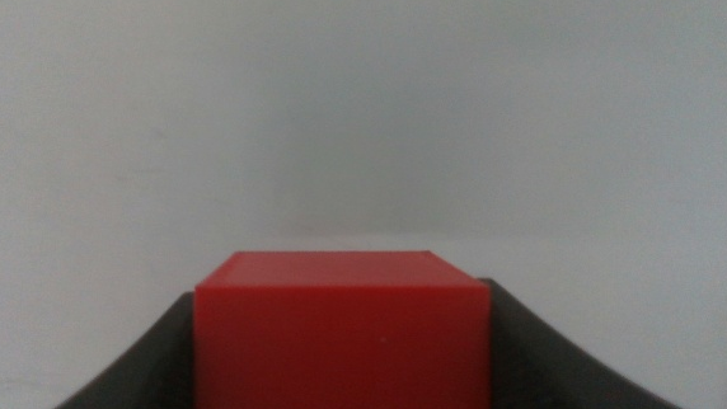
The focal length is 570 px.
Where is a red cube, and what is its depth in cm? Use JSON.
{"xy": [341, 332], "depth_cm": 11.8}
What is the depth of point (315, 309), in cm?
11.8
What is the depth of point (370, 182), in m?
0.208
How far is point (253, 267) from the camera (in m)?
0.156
